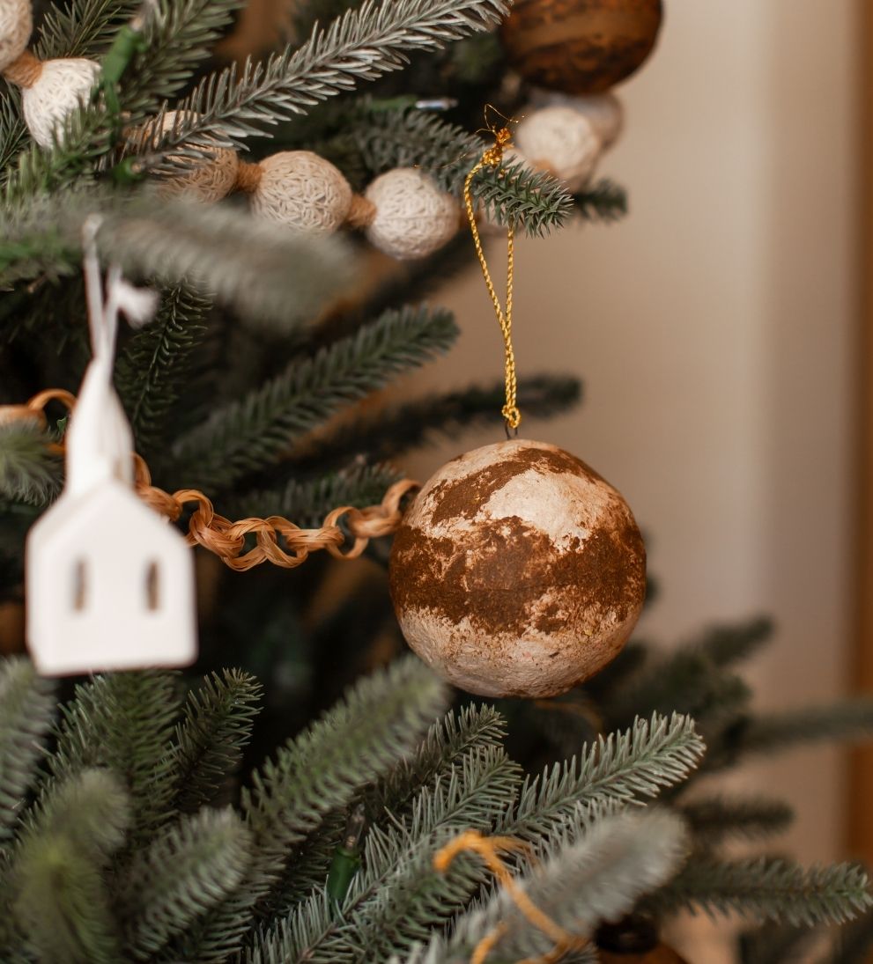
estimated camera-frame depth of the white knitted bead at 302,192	44.6 centimetres
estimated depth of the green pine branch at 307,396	50.4 centimetres
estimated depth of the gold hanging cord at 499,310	46.5 centimetres
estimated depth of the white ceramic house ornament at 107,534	34.3 centimetres
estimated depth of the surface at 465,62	53.4 centimetres
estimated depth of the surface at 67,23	43.6 centimetres
